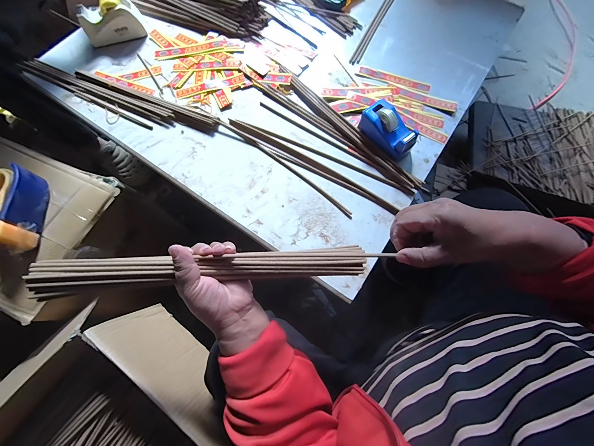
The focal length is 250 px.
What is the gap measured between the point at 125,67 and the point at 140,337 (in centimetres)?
53.4

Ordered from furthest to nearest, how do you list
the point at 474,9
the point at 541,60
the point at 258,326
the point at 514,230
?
1. the point at 541,60
2. the point at 474,9
3. the point at 258,326
4. the point at 514,230

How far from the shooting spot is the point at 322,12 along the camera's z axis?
57.1cm

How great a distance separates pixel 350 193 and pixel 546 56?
1325 millimetres

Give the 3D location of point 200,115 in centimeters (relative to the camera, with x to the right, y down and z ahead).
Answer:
(-18.4, -20.4, 48.7)

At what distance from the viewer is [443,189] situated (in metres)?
0.670

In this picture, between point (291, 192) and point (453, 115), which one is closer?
point (291, 192)

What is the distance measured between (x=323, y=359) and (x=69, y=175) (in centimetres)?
58.4

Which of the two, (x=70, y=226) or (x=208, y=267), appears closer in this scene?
(x=208, y=267)

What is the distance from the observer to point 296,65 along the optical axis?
0.533 metres

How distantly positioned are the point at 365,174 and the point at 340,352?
0.557m

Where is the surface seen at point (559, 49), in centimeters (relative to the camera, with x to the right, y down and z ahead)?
(111.4, -73.3, 108.0)

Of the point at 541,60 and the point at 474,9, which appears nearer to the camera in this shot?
the point at 474,9

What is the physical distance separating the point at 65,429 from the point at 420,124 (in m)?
0.811

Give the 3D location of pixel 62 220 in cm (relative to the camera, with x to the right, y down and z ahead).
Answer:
(-41.8, -0.4, 45.5)

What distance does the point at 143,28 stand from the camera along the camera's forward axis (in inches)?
21.53

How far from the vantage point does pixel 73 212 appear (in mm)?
459

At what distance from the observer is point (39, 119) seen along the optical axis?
0.688m

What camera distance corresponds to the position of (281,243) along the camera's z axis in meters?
0.416

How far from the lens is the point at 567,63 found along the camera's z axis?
42.11 inches

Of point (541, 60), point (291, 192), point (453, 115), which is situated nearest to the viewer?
point (291, 192)

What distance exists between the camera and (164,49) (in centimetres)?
54.4

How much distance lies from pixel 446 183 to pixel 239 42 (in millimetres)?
603
